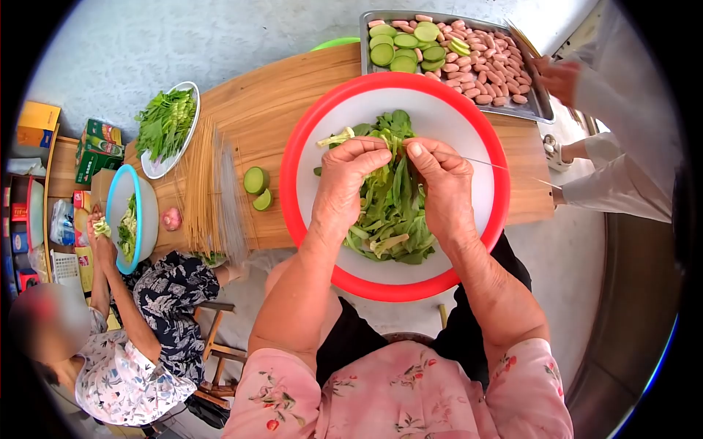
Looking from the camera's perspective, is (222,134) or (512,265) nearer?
(512,265)

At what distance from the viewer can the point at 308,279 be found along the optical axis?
259 mm

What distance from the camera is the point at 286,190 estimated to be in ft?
1.16

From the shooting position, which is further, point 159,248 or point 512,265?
point 159,248

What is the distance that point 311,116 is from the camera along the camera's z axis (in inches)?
13.62

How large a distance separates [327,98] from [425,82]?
169mm

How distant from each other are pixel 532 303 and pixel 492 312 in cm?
6.1

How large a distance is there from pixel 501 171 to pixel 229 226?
0.59 m

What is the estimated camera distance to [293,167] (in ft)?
1.17

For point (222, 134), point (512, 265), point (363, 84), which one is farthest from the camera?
point (222, 134)

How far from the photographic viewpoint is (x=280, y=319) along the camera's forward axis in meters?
0.25

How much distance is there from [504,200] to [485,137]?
10.6 centimetres

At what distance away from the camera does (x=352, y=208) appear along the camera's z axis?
0.27 meters

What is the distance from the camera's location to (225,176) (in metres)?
0.51

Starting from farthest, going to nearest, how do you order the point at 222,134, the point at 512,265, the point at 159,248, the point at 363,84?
the point at 159,248, the point at 222,134, the point at 363,84, the point at 512,265

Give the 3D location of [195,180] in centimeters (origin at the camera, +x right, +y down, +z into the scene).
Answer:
(-42.1, -10.6, 51.5)

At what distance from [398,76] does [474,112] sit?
141mm

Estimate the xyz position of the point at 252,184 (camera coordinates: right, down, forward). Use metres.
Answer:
(-0.211, -0.075, 0.470)

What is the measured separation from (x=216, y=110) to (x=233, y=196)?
28.1 cm

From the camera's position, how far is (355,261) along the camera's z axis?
16.78 inches

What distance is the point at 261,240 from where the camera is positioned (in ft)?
1.62

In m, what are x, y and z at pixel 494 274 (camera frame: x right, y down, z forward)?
(0.173, 0.067, 0.218)
